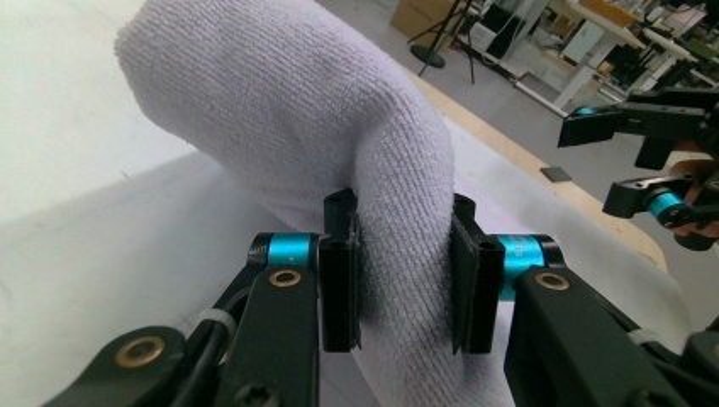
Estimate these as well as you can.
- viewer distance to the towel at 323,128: 8.7 cm
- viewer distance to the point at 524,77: 322.6 cm
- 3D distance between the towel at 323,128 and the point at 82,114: 16.0 cm
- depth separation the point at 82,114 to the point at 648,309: 8.4 cm
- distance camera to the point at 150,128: 19.1 cm
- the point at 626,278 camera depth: 28.2 cm
